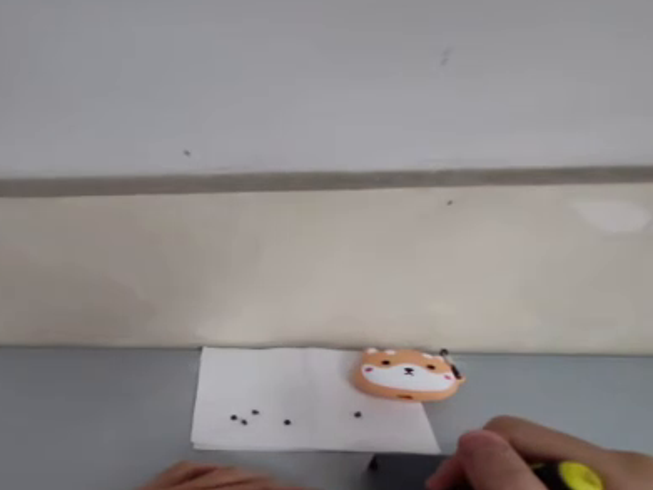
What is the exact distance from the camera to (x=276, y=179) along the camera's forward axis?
343 millimetres

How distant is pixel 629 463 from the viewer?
208mm

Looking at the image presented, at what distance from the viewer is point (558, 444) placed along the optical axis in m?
0.211

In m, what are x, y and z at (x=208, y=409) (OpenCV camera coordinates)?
(-0.081, 0.154, 0.355)

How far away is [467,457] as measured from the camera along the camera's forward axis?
0.653 feet

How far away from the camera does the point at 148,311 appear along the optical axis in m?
0.388

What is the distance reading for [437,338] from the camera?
436 mm

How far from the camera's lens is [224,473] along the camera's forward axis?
262 millimetres

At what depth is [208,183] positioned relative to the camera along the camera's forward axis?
337 mm

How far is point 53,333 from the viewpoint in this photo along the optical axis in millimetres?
389
